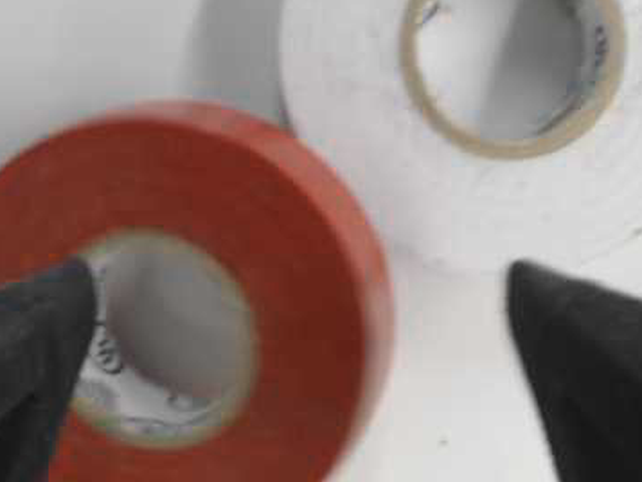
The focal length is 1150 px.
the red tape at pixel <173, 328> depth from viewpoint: 21.4 cm.
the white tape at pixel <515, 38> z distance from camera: 20.2 cm.
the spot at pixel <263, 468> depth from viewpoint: 17.4 cm.
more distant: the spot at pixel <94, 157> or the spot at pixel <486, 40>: The spot at pixel <486, 40>.
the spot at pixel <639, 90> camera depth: 19.2 cm.
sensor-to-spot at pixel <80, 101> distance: 21.4 cm.
